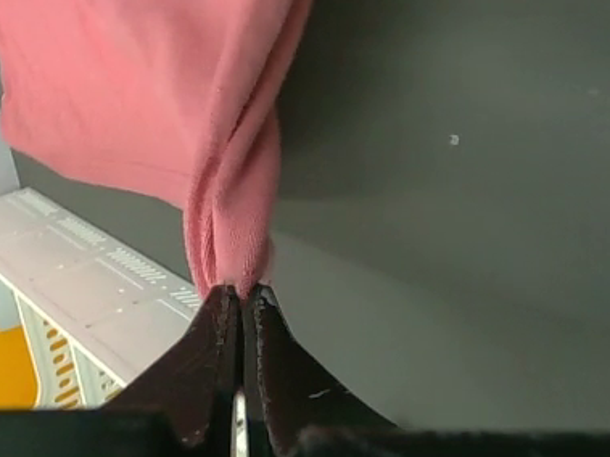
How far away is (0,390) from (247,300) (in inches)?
16.35

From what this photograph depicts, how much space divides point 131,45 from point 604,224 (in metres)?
0.240

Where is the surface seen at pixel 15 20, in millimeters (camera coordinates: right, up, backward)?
(-213, 154, -439)

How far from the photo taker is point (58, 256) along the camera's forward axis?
1.505 feet

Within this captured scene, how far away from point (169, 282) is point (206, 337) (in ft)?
1.071

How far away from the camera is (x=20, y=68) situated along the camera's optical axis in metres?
0.459

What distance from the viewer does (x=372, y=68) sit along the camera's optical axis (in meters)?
0.258

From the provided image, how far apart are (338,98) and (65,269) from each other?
265 mm

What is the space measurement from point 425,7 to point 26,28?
0.321m

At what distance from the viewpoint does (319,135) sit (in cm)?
29.2

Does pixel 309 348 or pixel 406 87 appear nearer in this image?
pixel 406 87

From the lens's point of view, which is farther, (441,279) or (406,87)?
(441,279)

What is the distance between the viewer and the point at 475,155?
9.51 inches

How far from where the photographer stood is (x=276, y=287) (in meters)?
0.358

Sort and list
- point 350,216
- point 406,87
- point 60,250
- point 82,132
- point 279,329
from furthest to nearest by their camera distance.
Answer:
1. point 60,250
2. point 82,132
3. point 350,216
4. point 406,87
5. point 279,329

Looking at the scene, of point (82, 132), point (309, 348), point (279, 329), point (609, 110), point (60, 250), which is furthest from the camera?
point (60, 250)

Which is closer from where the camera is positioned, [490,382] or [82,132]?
[490,382]

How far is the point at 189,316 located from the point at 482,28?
248 mm

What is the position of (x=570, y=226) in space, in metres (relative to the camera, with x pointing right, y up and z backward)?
(0.091, 0.001, -0.226)

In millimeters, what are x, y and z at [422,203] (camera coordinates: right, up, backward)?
(48, 10, -266)

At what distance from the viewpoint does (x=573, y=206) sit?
0.223 meters

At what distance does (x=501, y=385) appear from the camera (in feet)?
0.893

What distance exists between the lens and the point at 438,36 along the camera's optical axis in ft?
0.766
